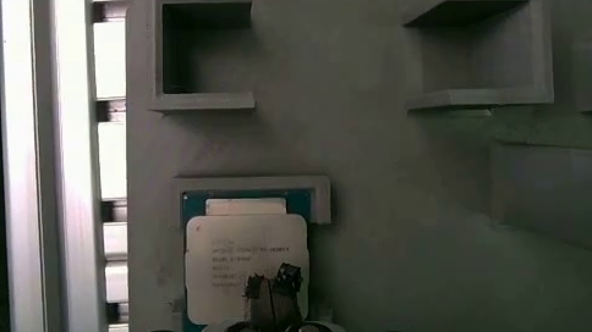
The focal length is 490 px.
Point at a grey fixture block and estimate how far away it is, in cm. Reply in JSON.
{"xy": [483, 34], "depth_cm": 17.8}
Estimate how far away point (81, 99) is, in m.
0.193
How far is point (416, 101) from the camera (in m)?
0.179
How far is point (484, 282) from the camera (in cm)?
18.7
